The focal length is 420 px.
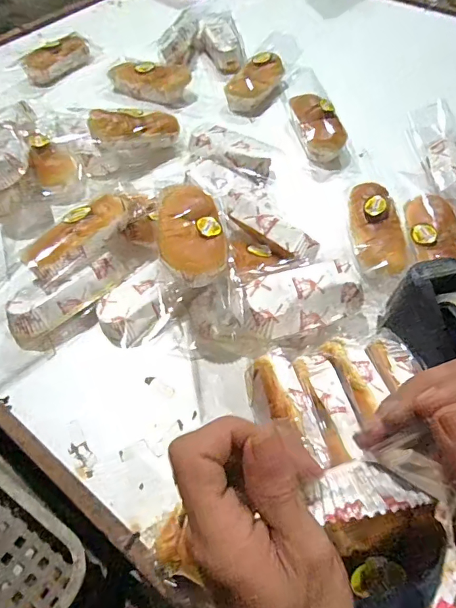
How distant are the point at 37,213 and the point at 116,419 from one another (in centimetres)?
35.1

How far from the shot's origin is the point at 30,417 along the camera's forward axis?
467 mm

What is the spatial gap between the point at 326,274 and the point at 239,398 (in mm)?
172

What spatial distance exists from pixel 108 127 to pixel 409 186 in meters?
0.465

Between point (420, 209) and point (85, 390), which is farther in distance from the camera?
point (420, 209)

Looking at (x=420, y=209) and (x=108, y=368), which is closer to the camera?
(x=108, y=368)

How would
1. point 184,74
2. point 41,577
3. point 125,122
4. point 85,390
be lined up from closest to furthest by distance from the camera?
point 85,390 → point 41,577 → point 125,122 → point 184,74

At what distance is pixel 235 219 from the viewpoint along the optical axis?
0.538 meters

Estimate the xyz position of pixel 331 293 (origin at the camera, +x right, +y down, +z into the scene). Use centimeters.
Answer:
(11.6, -1.2, 47.6)

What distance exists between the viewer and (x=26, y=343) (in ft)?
1.648

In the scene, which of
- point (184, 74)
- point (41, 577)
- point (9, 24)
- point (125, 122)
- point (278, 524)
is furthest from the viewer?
point (9, 24)

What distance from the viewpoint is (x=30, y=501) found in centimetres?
51.7

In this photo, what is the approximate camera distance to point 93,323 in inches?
20.65

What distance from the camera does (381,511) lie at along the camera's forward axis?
191 mm

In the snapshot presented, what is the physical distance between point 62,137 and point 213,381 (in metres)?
0.470

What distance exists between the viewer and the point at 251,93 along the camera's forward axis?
759mm

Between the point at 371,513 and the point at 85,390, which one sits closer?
the point at 371,513

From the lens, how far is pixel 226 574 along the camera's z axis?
0.163 metres

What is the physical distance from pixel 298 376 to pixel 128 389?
7.65 inches

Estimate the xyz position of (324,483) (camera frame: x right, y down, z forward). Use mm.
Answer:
(48, 89, 211)

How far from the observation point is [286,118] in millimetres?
754

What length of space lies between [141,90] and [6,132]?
261 mm

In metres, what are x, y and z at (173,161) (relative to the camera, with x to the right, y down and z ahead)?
(-0.091, -0.238, 0.708)
